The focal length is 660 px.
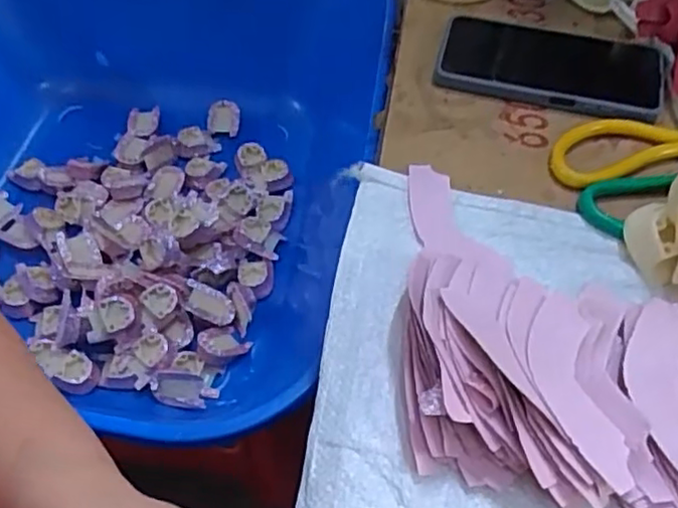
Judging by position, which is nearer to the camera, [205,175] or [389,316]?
[389,316]

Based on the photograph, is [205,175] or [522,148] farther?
[205,175]

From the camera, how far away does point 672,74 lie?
0.528 meters

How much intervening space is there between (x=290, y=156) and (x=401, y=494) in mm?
582

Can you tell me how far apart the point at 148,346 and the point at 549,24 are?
44.5 cm

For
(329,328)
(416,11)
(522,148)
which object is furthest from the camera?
(416,11)

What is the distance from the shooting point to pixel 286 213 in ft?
2.366

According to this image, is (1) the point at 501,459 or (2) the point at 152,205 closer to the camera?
(1) the point at 501,459

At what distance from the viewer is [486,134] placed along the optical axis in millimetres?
502

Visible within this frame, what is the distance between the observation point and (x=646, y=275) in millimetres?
432

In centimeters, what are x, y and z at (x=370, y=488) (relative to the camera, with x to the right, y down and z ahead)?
(1.6, 12.3, 33.6)

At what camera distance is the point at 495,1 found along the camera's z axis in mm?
602

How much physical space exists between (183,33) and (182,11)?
44mm

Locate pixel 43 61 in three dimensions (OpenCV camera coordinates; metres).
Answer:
(-0.381, -0.245, 0.839)

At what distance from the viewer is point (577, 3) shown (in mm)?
597

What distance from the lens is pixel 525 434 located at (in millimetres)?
318

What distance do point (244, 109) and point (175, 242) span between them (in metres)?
0.263

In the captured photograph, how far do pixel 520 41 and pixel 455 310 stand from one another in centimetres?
31.3

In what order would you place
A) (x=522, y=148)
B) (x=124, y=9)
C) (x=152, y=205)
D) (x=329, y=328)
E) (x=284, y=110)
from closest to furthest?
(x=329, y=328)
(x=522, y=148)
(x=152, y=205)
(x=284, y=110)
(x=124, y=9)

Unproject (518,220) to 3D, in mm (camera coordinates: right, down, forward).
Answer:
(117, -20, 452)

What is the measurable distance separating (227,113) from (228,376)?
365 millimetres

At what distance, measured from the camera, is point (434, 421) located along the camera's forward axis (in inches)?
13.10

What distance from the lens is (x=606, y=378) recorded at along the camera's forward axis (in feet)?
1.172
